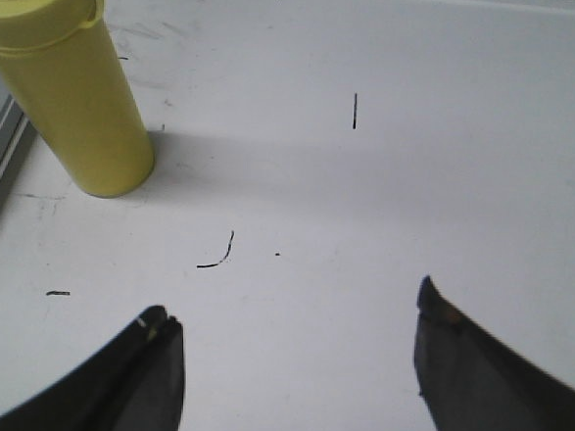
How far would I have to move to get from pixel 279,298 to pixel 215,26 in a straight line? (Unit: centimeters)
Approximately 26.3 centimeters.
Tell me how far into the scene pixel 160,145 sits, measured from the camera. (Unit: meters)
Approximately 0.380 meters.
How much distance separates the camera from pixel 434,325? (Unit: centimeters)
Approximately 10.1 centimeters.
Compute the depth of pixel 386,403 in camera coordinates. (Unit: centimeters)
Approximately 29.9 centimeters.
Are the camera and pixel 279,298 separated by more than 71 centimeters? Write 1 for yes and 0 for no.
0
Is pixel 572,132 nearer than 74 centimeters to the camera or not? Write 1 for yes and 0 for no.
1
